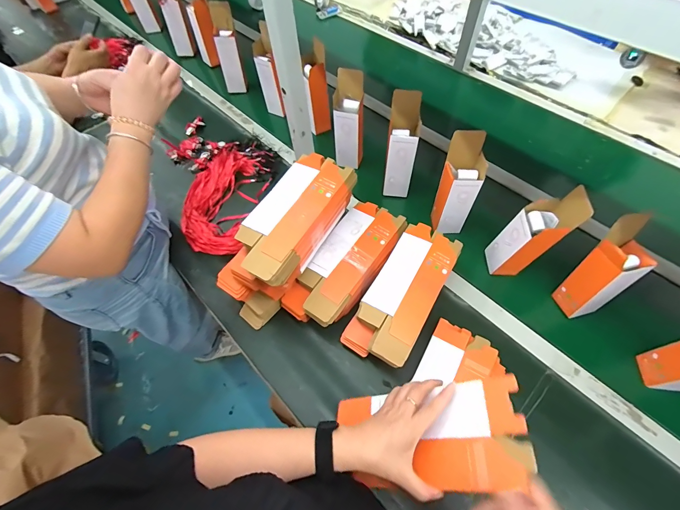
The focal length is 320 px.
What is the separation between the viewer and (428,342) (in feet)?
2.037

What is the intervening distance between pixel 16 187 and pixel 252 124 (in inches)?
27.87

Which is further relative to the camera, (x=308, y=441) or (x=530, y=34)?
(x=530, y=34)

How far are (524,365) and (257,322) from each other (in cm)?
53.0

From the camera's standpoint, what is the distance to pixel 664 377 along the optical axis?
22.12 inches

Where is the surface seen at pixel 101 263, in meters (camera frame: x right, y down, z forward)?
(-0.363, 0.013, 0.494)

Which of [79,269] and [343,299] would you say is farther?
[343,299]

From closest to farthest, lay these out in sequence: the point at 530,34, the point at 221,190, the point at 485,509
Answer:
the point at 485,509 → the point at 221,190 → the point at 530,34

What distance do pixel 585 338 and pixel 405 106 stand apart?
0.649m

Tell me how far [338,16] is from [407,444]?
1.625 m

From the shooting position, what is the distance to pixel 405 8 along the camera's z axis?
133.3 centimetres

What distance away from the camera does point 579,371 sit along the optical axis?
0.608 meters

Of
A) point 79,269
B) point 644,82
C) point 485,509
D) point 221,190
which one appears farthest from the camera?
point 644,82

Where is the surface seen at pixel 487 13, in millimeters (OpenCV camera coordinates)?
(551, -901, 1212)

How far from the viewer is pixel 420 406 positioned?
0.417 meters

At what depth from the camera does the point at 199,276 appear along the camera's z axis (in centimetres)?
75.0

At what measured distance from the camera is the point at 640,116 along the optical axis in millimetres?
988

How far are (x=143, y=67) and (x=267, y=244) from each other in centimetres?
32.8

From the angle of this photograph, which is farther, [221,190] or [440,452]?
[221,190]

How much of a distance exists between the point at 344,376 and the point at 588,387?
44.6cm

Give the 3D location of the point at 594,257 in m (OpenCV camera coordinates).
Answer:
(0.442, 0.004, 0.563)

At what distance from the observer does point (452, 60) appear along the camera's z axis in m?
1.160

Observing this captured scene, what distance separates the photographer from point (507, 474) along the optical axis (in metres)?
0.339
